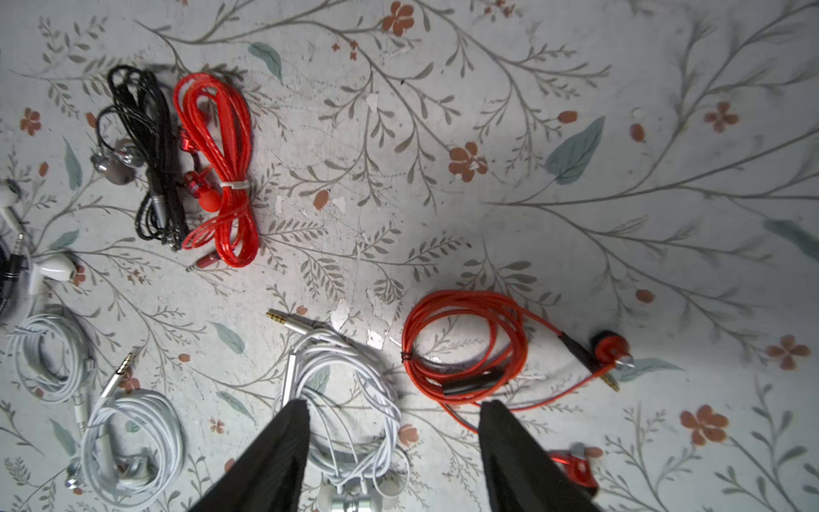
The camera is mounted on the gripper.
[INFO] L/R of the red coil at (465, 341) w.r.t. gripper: right
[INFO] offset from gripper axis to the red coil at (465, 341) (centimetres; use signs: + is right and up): [4, -2]
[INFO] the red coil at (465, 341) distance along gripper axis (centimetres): 6
